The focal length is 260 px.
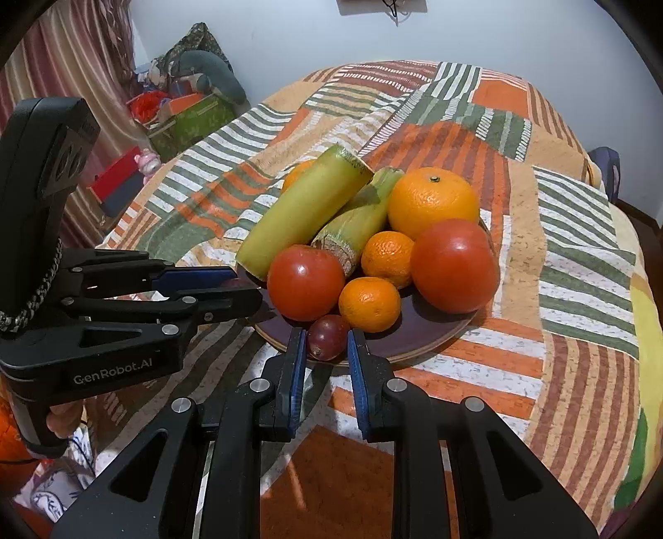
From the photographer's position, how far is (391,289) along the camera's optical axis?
0.434ft

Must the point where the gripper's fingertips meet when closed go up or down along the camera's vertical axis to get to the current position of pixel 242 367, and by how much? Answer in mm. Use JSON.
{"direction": "down", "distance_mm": 21}

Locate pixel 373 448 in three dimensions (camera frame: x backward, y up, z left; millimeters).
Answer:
(-105, -86, -25)

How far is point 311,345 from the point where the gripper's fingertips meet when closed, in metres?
0.014

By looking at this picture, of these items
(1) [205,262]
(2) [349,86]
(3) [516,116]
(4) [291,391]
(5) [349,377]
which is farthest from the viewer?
(2) [349,86]

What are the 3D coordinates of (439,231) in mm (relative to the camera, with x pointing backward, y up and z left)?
(-117, 22, -57)

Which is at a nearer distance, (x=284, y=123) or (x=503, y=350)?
(x=503, y=350)

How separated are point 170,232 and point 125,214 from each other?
0.171 m

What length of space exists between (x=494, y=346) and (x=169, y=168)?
1.558 ft

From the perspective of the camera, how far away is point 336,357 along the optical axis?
126 millimetres

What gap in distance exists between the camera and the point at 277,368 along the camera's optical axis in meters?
0.088

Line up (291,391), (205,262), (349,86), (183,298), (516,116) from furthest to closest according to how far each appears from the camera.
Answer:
(349,86)
(516,116)
(205,262)
(183,298)
(291,391)

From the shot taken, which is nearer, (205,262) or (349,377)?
(349,377)

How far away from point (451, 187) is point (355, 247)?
74mm

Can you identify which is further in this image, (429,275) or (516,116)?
(516,116)

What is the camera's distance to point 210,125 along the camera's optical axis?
1215 mm

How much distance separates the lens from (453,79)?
366 millimetres

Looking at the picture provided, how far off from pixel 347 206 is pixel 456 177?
0.259 feet

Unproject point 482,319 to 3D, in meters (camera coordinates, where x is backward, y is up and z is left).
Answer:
(-0.136, -0.028, -0.099)

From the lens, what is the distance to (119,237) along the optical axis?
1.015 ft

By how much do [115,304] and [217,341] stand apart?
0.093 metres

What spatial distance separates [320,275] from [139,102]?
73.40 inches

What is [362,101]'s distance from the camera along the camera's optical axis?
38.4 centimetres

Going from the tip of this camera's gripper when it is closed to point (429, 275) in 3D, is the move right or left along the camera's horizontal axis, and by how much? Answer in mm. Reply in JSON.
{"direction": "right", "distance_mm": 50}

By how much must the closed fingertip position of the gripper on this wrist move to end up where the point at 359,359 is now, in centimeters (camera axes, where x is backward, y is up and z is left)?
(3.6, 0.4, -1.2)

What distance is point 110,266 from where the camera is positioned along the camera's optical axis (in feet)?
0.358

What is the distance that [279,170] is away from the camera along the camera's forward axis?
0.316 m
